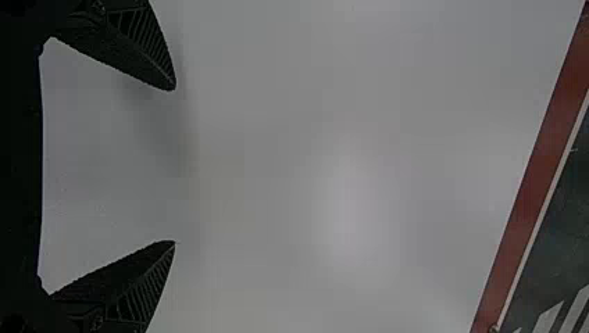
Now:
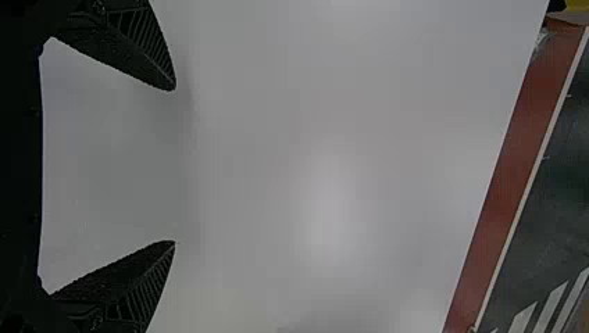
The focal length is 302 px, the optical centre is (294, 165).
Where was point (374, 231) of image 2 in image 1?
[398, 228]
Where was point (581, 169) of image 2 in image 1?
out of view
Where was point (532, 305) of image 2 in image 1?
[558, 305]
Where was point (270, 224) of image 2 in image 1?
[286, 221]
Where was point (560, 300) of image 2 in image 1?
[587, 300]
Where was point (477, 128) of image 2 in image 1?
[510, 116]
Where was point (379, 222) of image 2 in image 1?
[404, 219]
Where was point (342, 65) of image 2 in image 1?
[364, 46]
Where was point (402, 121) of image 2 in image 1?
[429, 108]
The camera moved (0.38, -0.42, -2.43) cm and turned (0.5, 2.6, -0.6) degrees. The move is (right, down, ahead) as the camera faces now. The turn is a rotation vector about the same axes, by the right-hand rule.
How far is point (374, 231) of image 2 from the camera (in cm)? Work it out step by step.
In image 1: (398, 228)
Lens distortion: small
Without the rotation = (398, 228) rotated by (-0.5, -2.6, 0.6) degrees = (382, 231)
Shift in x = 382 - 374 = 8 px, too small to triangulate
Depth ~ 37.2 cm
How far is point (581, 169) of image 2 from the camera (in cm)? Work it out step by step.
In image 1: out of view, so can't triangulate
Depth ~ 298.1 cm
